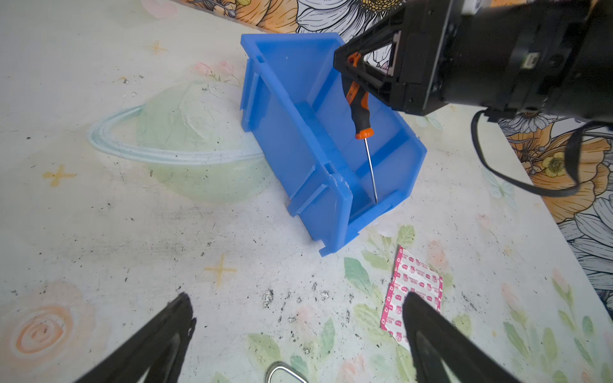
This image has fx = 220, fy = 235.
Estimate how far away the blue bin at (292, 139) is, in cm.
25.0
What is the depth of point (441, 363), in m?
0.080
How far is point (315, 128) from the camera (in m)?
0.374
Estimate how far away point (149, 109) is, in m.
0.282
